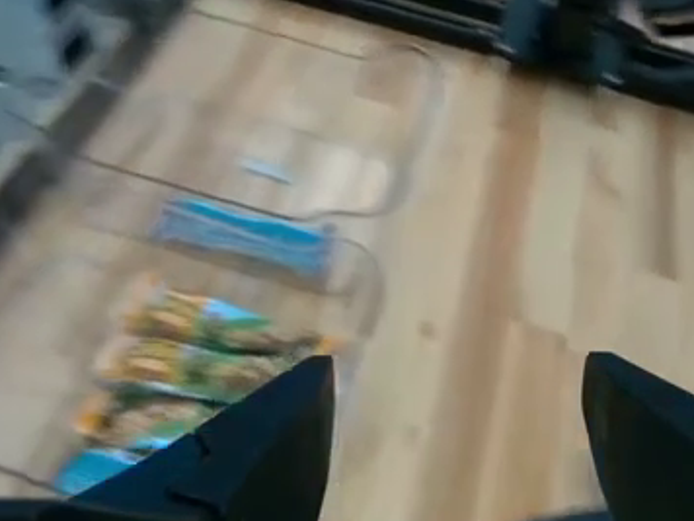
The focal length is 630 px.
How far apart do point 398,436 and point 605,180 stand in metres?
0.31

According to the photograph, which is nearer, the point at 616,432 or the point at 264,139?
the point at 616,432

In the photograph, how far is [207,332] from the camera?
413mm

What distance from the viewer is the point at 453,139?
564 millimetres

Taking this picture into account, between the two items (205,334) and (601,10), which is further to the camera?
(601,10)

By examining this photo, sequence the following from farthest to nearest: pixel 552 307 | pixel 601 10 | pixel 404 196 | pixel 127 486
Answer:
pixel 601 10
pixel 404 196
pixel 552 307
pixel 127 486

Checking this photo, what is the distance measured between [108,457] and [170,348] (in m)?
0.07

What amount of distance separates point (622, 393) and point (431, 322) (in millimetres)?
371

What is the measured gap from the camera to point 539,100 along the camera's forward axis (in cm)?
60.5

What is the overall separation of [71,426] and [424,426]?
0.699ft

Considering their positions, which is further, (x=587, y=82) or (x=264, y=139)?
(x=587, y=82)

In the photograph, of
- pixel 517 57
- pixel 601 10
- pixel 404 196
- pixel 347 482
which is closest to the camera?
pixel 347 482

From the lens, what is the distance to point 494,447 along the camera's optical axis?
15.89 inches

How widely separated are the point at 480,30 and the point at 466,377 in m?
0.38

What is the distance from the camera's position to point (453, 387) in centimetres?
42.6

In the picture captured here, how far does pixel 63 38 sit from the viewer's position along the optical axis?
53.8 centimetres

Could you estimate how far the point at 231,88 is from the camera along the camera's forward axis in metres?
0.57

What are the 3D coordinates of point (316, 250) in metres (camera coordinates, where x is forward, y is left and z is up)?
(0.474, 0.021, 0.007)

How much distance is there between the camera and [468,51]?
0.64 meters

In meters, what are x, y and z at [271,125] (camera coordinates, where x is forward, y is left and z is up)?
(0.554, 0.063, 0.115)

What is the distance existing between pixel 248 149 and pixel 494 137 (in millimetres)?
219

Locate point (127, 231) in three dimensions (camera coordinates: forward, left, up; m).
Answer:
(0.478, 0.159, 0.021)

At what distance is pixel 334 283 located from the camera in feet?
1.53
